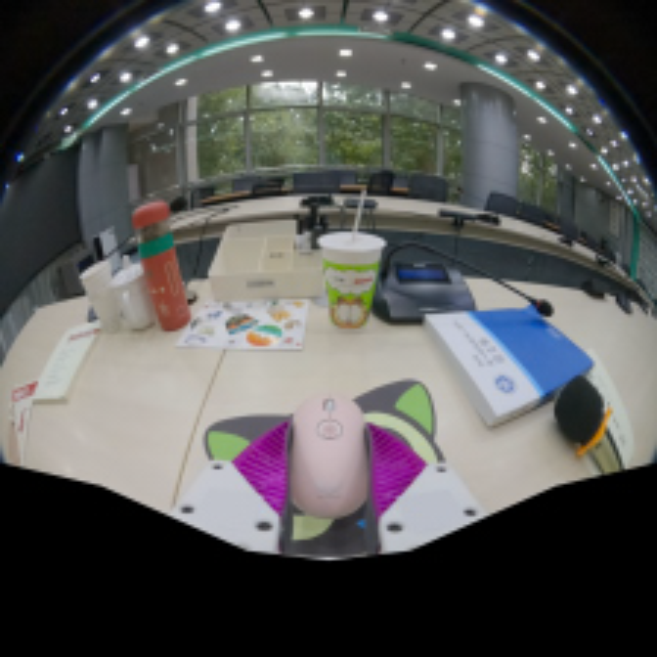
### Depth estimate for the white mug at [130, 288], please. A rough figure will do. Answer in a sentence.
The white mug at [130, 288] sits about 34 cm away.

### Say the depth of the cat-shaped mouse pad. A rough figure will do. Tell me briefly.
27 cm, roughly.

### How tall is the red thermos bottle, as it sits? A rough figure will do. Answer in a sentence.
It's 21 cm tall.

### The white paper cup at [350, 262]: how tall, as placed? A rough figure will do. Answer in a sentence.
It stands 13 cm high.

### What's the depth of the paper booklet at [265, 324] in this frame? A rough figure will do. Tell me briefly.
Estimated at 41 cm.

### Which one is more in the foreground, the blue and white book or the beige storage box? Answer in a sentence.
The blue and white book sits closer.

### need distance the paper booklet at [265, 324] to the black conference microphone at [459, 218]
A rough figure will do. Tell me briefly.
approx 150 cm

